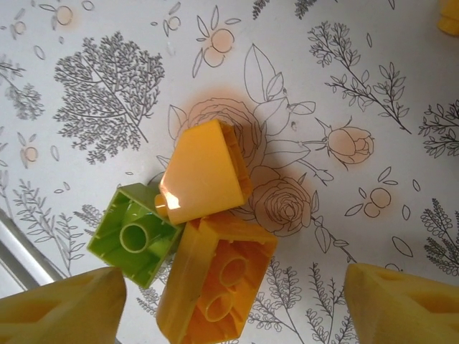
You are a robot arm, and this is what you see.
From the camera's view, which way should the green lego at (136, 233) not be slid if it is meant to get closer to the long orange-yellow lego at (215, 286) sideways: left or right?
left

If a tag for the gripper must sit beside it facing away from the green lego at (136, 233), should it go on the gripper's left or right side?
right

